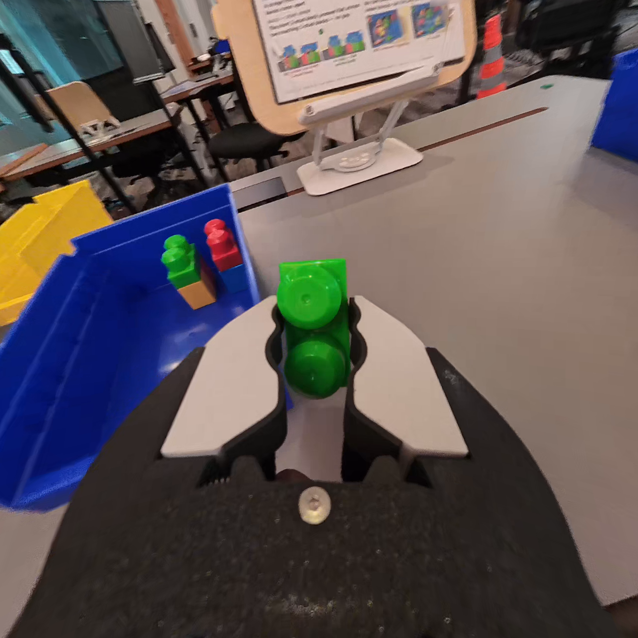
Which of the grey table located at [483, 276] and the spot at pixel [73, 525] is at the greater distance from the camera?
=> grey table located at [483, 276]
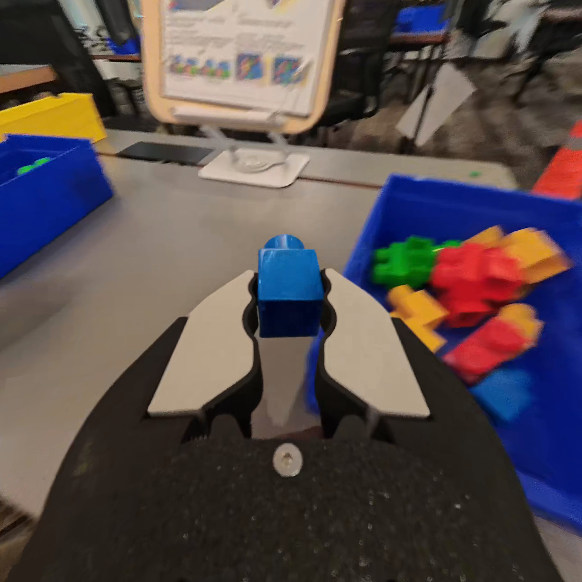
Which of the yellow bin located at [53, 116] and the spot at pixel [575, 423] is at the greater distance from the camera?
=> yellow bin located at [53, 116]
